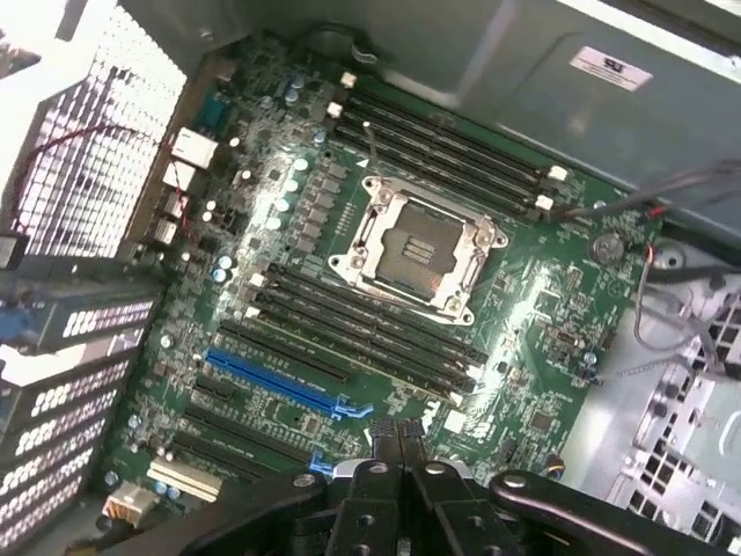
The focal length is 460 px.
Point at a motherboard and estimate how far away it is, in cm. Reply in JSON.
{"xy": [372, 263], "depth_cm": 29.5}
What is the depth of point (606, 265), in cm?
30.3
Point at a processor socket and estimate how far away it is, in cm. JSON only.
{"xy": [418, 254], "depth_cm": 29.9}
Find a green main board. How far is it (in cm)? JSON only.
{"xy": [541, 289], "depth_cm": 30.2}
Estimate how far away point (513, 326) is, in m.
0.303
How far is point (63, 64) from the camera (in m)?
0.162
